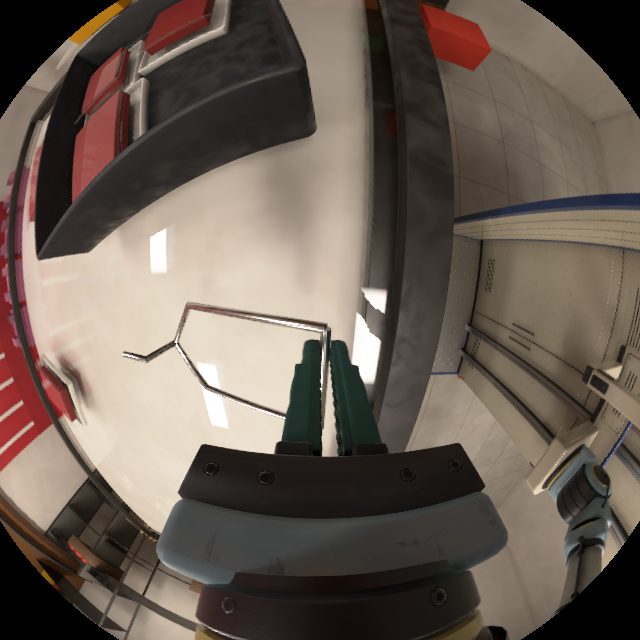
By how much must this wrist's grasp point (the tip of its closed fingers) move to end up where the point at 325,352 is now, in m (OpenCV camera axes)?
(0.000, 0.001, -0.005)

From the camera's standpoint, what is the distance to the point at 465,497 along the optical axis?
1.45 inches

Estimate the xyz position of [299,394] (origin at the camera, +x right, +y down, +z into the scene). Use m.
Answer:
(-0.009, 0.034, 0.099)

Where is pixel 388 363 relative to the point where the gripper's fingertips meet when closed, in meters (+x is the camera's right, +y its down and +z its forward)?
(0.082, 0.032, 0.106)

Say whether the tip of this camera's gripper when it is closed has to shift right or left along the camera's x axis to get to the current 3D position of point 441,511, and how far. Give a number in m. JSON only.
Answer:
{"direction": "right", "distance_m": 0.025}

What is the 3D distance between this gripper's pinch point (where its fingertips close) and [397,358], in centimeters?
13.3

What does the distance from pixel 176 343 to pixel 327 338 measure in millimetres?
184

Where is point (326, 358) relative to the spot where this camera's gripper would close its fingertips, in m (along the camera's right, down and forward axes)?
(0.001, 0.006, -0.003)

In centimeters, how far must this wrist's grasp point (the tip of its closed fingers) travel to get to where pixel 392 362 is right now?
13.2

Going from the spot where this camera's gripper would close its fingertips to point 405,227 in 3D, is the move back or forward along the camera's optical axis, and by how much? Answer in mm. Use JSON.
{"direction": "forward", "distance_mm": 54}

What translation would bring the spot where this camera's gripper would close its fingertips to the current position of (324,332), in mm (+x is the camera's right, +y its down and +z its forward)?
(0, -14, -11)

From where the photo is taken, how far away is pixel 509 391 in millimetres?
643

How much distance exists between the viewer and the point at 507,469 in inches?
64.98

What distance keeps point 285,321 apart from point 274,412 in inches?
3.97

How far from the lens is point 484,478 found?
66.13 inches

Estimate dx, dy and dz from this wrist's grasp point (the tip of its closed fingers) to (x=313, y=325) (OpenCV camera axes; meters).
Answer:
(-0.008, -0.018, -0.009)

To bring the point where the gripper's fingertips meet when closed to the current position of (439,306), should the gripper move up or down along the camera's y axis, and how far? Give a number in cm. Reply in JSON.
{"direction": "up", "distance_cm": 3.8}

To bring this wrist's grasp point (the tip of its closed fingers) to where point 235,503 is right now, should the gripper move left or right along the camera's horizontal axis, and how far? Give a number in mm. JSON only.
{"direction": "left", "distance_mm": 23}

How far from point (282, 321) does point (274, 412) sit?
100 mm

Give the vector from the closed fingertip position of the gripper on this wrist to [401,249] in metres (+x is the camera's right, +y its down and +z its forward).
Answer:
(0.088, -0.102, 0.071)
